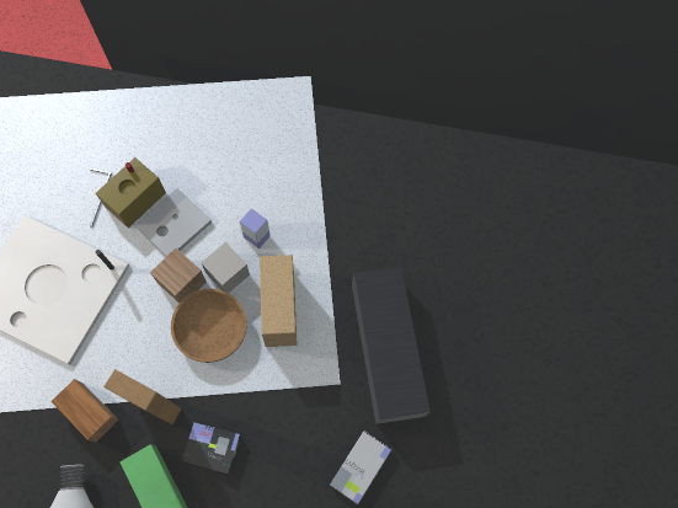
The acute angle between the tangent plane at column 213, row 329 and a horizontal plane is 0 degrees.
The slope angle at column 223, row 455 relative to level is 15 degrees.
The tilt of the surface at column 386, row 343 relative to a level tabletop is 0 degrees.
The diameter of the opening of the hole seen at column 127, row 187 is 2.2 centimeters.
